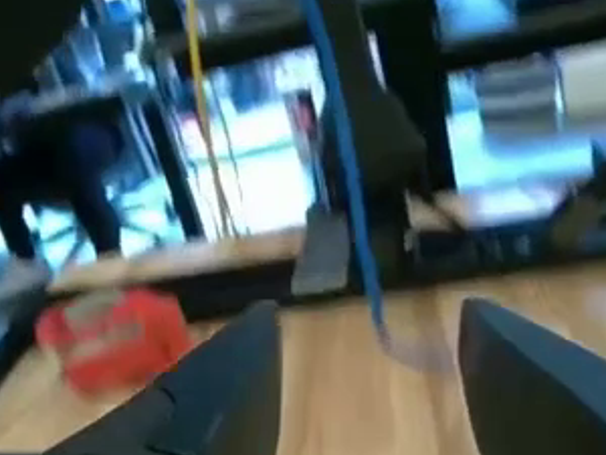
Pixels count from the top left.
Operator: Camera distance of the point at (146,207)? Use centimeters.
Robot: 260.7 centimeters.
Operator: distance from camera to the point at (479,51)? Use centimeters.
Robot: 89.2 centimeters.
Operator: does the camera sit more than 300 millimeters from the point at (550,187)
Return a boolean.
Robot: True
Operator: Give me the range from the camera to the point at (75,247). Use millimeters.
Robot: 2824 millimeters.
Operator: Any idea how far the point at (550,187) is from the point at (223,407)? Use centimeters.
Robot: 66.6 centimeters.
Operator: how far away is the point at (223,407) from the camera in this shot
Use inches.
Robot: 2.7 inches.
